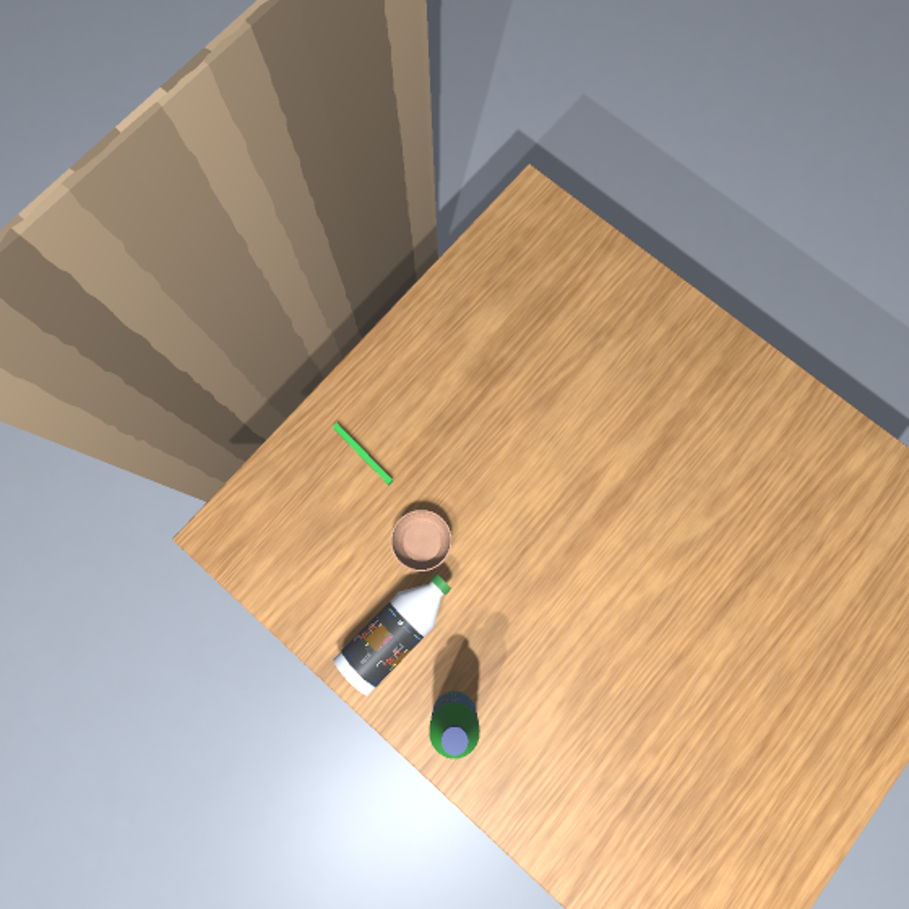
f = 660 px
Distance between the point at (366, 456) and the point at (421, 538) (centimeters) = 14.6
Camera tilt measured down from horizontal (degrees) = 78
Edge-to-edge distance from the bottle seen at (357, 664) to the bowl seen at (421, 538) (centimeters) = 0.8
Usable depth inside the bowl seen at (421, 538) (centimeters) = 2.7
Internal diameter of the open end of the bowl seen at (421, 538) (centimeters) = 8.3
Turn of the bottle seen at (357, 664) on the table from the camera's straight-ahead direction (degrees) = 44
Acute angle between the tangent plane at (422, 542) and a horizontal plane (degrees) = 0
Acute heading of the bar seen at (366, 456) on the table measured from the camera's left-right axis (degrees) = 46
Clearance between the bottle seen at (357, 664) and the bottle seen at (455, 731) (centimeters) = 7.2
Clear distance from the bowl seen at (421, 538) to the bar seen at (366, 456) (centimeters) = 5.8
